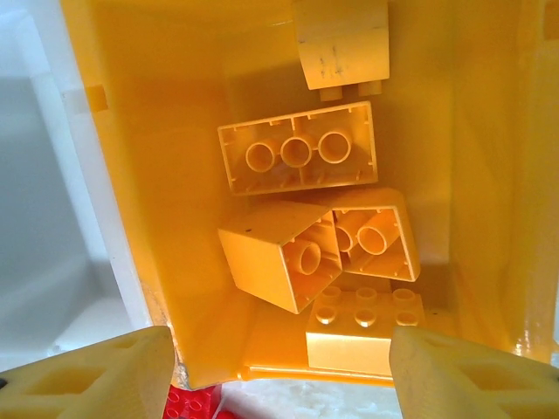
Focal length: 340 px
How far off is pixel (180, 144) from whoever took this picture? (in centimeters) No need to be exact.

13 cm

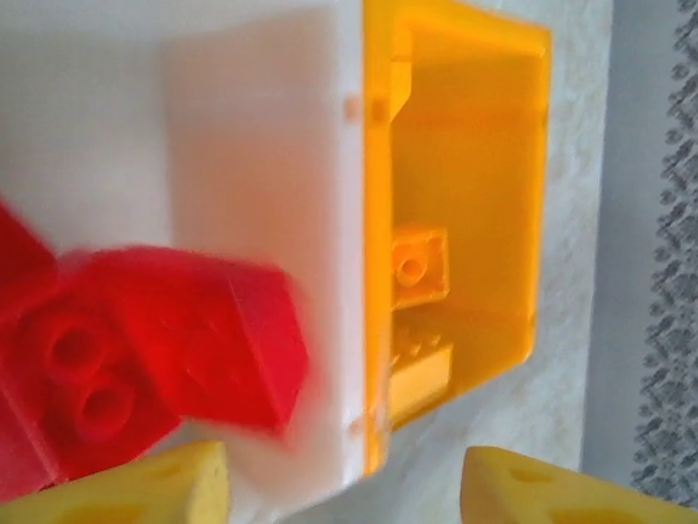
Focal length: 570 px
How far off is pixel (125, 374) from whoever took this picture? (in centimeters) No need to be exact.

13 cm

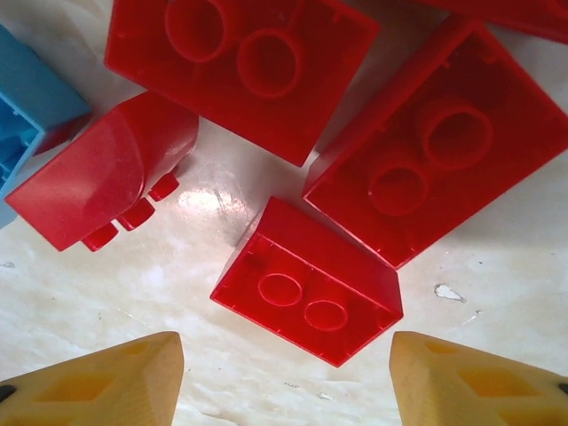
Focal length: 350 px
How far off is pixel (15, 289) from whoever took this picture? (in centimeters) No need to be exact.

16 cm

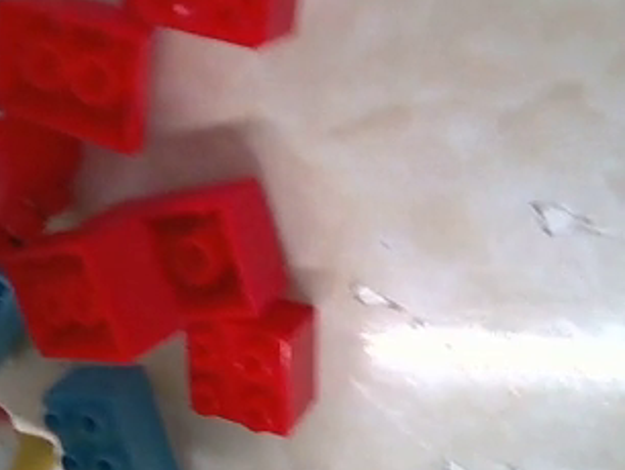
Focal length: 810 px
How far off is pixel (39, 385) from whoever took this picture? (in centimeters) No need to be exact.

28 cm

